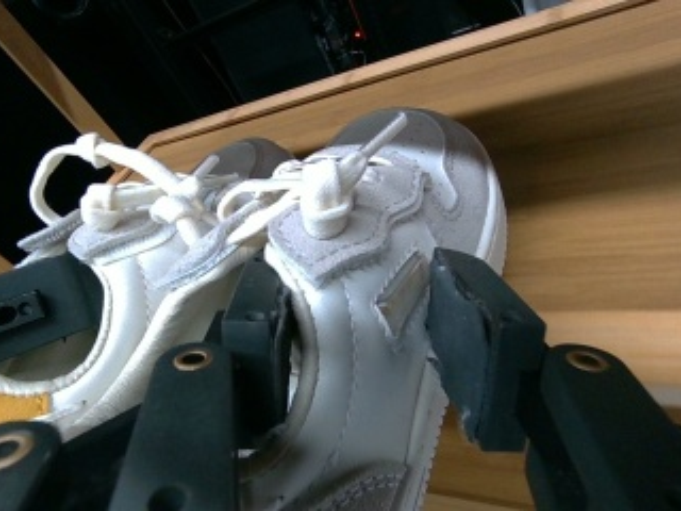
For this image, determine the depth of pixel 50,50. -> It's about 1142 mm away.
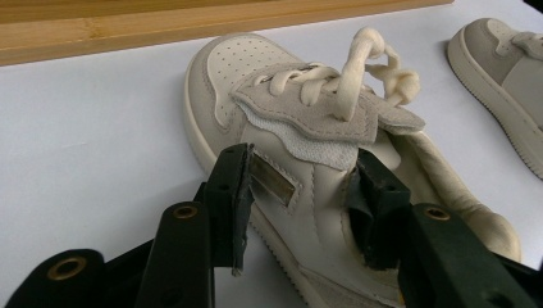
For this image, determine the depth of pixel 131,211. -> It's about 124 mm away.
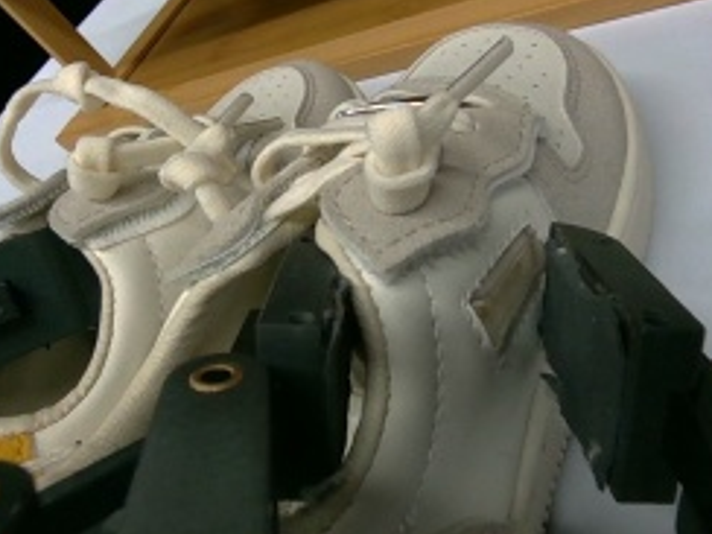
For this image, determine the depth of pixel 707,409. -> It's about 62 mm away.
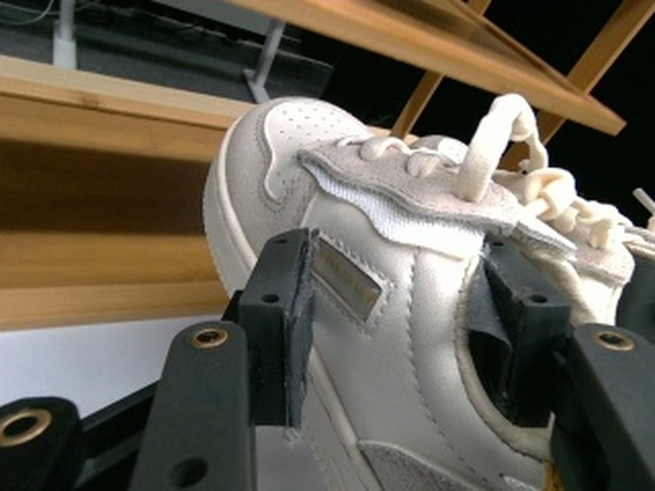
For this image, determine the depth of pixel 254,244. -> It's about 123 mm away.
